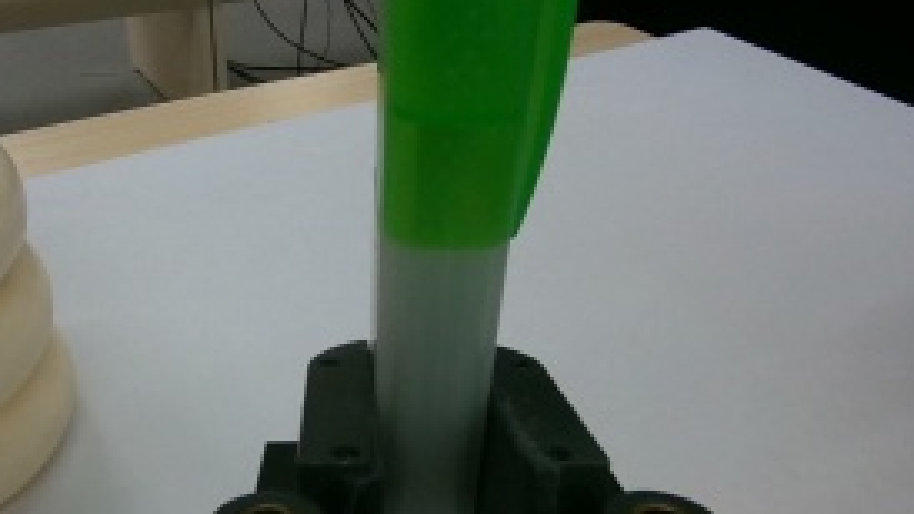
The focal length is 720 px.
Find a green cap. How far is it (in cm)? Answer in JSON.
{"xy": [482, 8], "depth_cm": 6.2}
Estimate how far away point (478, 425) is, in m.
0.09
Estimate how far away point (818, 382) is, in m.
0.28
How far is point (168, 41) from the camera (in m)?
1.88
